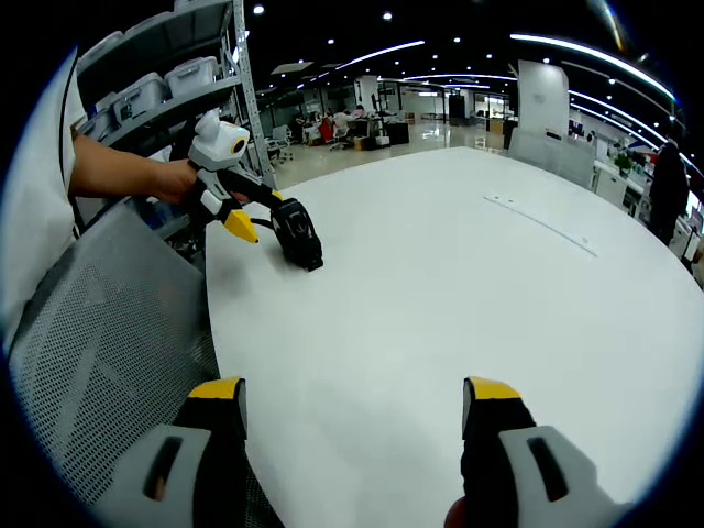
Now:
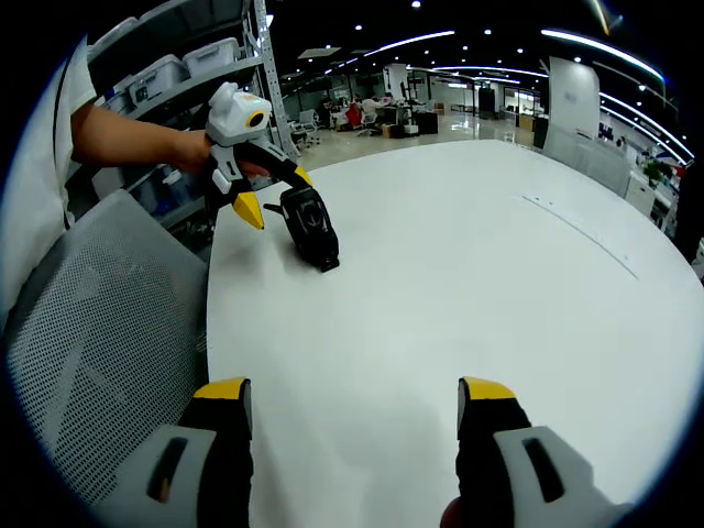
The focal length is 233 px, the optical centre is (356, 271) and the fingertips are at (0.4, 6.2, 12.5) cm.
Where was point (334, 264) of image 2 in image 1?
[319, 263]
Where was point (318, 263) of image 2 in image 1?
[305, 264]
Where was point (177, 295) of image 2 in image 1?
[179, 301]
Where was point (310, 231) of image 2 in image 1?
[298, 237]
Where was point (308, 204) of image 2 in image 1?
[295, 214]
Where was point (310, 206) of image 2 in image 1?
[297, 216]
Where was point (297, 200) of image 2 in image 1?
[286, 212]
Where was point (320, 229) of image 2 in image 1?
[306, 235]
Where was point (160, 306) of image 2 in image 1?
[164, 311]
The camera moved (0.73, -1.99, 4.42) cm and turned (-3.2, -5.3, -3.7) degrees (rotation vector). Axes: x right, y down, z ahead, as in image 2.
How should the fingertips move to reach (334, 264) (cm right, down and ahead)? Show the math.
Same point in image 1: (319, 263)
Lens distortion: too large to triangulate
Depth ≈ 27.0 cm
Right of the camera = (x - centre x) · depth / focal length = (334 - 356) · 27.0 / 233 = -2.5 cm
Down from the camera = (y - centre y) · depth / focal length = (264 - 271) · 27.0 / 233 = -0.8 cm
Offset = (right, down, depth) - fingertips = (-2.5, -0.8, 27.0) - (0.4, 6.2, 12.5) = (-2.9, -7.0, 14.5) cm
Would the fingertips close on that exact spot? no
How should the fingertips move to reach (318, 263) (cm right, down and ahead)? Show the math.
Same point in image 1: (305, 264)
Lens distortion: small
With the camera's turn undone = (305, 264) rotated by (3.2, 5.3, 3.7) degrees = (328, 249)
Shift in y = 249 - 263 = -14 px
Pixels from centre = 249 - 271 = -22 px
Depth = (focal length · move down - pixels from centre · move ahead) / shift = (233 · (-1.99) - (-22) · 4.42) / (-14) = (-463.67 - (-97.24)) / (-14) = -366.43 / (-14) = 26.2 cm
Right of the camera = (x - centre x) · depth / focal length = (318 - 356) · 26.2 / 233 = -4.3 cm
Down from the camera = (y - centre y) · depth / focal length = (263 - 271) · 26.2 / 233 = -0.9 cm
Offset = (right, down, depth) - fingertips = (-4.3, -0.9, 26.2) - (0.4, 6.2, 12.5) = (-4.7, -7.1, 13.7) cm
Would the fingertips close on that exact spot? no
